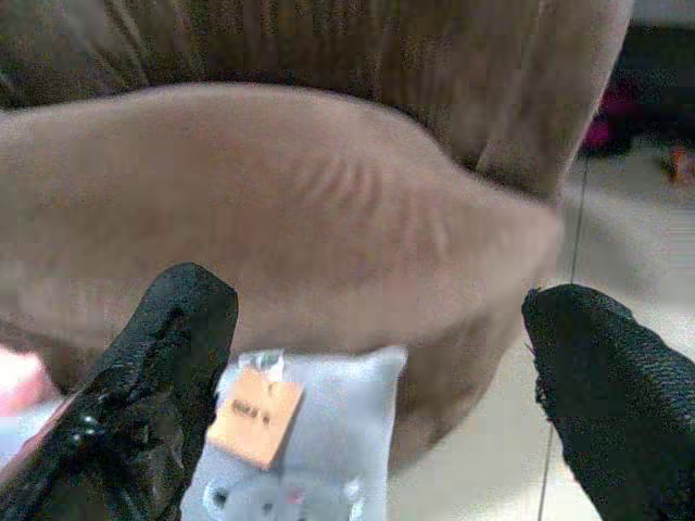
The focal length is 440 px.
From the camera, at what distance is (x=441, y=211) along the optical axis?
1.343ft

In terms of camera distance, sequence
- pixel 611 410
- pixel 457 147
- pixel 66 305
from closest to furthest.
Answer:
pixel 611 410
pixel 66 305
pixel 457 147

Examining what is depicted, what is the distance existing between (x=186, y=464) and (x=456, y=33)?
0.511 meters

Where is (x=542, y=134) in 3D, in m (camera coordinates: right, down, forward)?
(0.186, -0.116, 0.417)

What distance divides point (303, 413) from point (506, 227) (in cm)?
26.6

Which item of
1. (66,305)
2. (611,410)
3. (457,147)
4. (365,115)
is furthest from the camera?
(365,115)

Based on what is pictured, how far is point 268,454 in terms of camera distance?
0.248 m

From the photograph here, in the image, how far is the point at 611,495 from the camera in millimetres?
71

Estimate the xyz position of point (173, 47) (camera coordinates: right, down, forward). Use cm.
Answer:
(-27.5, -33.0, 69.4)

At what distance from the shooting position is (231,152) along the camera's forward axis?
451mm

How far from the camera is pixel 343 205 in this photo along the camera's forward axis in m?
0.394

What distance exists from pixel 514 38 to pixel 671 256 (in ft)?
2.605

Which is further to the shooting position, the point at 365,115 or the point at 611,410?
the point at 365,115

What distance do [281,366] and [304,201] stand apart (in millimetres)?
162

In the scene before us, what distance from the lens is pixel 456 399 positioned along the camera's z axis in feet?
1.550

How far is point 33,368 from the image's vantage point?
0.306 meters

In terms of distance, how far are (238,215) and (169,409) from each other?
323mm

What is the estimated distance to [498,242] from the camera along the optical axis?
0.403 meters

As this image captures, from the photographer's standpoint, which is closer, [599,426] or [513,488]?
[599,426]

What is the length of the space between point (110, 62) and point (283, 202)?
0.478 meters

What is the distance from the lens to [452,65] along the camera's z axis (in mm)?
489

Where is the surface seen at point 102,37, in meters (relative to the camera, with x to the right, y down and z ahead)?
(-0.360, -0.322, 0.648)

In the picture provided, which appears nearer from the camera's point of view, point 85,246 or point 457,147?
point 85,246
